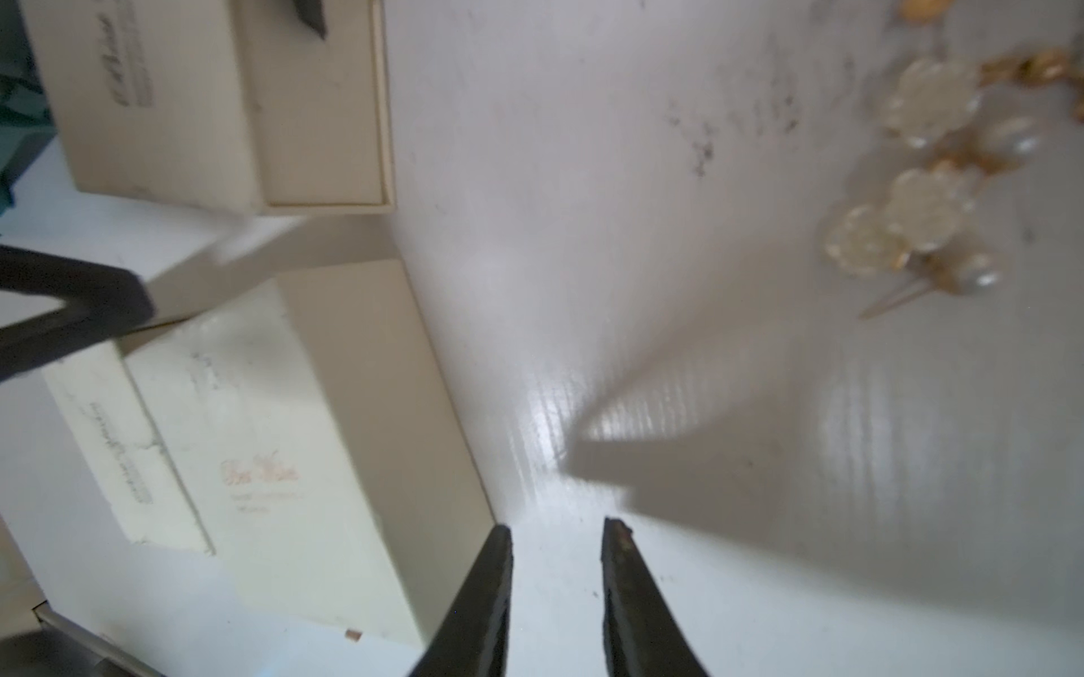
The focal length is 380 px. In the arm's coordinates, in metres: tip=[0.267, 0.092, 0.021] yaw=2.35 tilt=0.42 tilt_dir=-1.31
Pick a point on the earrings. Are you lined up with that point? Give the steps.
Earrings: at (926, 194)
Spot straight below the gripper: (564, 513)
Gap right in the image ≈ 0.062 m
Gap up in the image ≈ 0.078 m
Image right, in the arm's axes = (cos(yaw), sin(yaw)) = (cos(2.35), sin(2.35)) = (-0.703, 0.711)
Image up, in the arm's axes = (-sin(yaw), cos(yaw)) = (-0.711, -0.703)
Move = gap right × image right + gap up × image up = 0.062 × (-0.703, 0.711) + 0.078 × (-0.711, -0.703) = (-0.099, -0.011) m
New position = tip + move = (0.267, 0.092) + (-0.099, -0.011) = (0.168, 0.081) m
Length of the move = √((-0.099)² + (-0.011)²) = 0.100 m
Lined up (within 0.02 m)? 0.100 ≥ 0.02, so no
